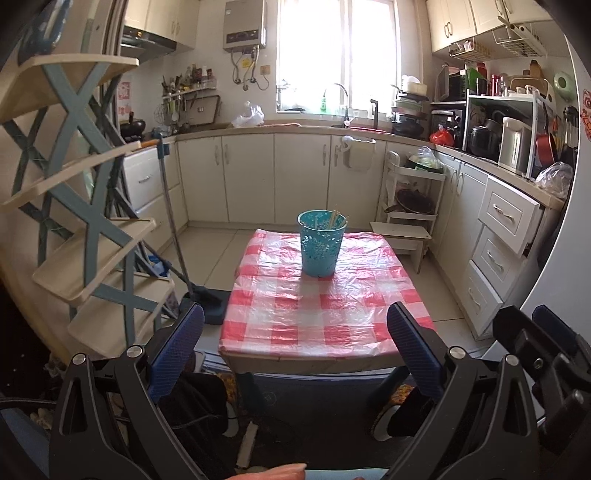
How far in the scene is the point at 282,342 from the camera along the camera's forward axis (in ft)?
1.453

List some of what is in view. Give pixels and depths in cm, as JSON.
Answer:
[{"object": "low wooden stool", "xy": [402, 236], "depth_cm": 121.1}, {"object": "mop", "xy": [173, 222], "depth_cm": 71.3}, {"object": "teal perforated holder", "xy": [320, 243], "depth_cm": 57.7}]

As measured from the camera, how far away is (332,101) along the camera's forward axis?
1712 millimetres

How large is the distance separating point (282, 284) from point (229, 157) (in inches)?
46.45

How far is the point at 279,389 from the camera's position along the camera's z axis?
2.328 ft

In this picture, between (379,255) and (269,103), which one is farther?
(269,103)

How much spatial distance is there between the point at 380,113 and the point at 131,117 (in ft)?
6.462

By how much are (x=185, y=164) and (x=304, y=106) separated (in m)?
1.118

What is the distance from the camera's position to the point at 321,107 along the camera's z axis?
1.730 meters

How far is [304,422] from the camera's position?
59.1cm

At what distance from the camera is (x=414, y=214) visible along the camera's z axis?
50.54 inches

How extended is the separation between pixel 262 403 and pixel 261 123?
5.591 ft

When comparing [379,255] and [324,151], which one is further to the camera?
[324,151]

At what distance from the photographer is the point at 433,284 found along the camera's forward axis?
1.193 metres

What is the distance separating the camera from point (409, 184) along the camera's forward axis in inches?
54.35

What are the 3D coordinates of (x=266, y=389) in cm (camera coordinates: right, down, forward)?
(-10.2, 55.2, 70.7)

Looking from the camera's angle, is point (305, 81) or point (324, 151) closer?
point (324, 151)

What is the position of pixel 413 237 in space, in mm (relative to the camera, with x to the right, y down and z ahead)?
(702, -16, 1206)
